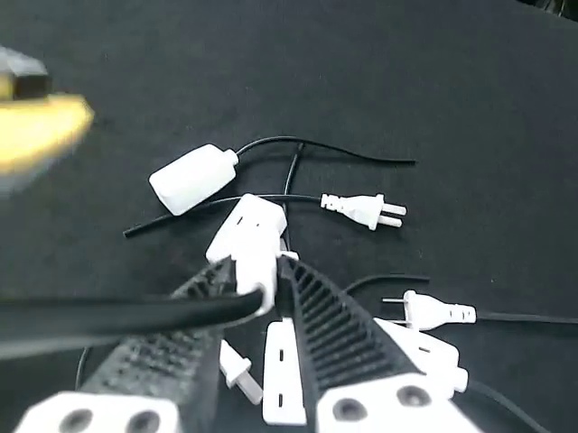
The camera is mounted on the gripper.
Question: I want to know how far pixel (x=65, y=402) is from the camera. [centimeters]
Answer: 7.4 cm

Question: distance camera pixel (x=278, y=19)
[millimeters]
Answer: 360 mm

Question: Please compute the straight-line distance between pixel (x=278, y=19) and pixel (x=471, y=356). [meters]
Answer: 0.301 m

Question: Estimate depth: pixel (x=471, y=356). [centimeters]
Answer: 23.1 cm

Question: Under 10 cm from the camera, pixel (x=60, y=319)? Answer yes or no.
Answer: yes

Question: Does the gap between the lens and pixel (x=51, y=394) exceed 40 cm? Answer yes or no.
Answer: no

